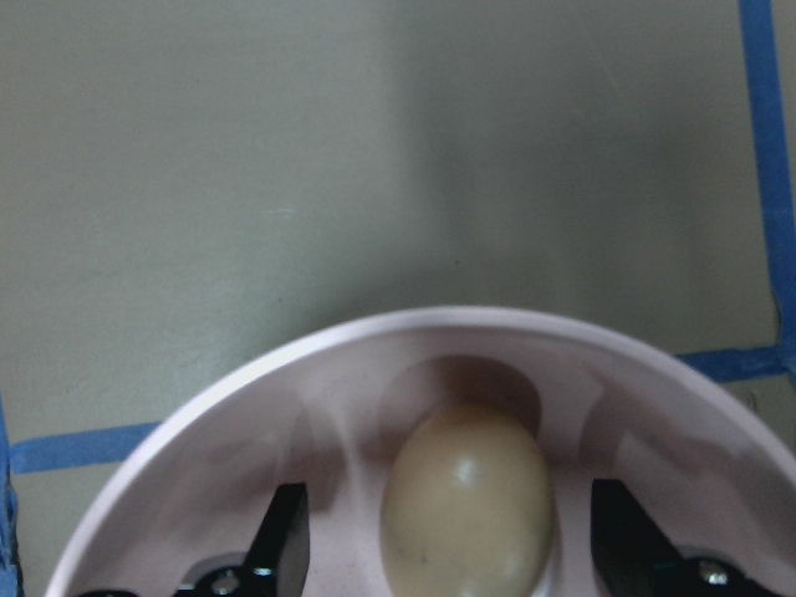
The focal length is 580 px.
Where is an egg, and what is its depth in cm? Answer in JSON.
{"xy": [468, 513], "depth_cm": 13.2}
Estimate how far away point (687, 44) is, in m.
0.168
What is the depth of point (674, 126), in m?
0.169
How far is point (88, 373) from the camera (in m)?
0.165
